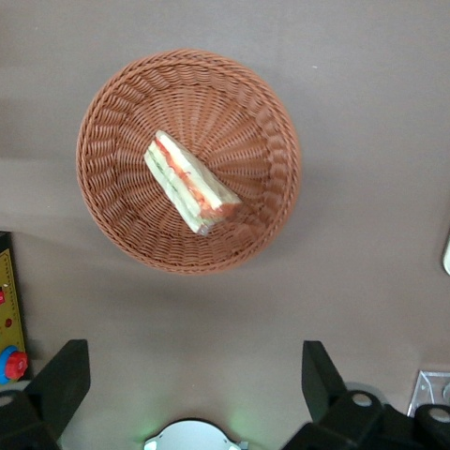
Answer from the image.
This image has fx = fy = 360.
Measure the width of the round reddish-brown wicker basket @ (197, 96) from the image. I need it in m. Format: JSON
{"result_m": 0.288}

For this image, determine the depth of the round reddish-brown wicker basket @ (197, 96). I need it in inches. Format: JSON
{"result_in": 19.0}

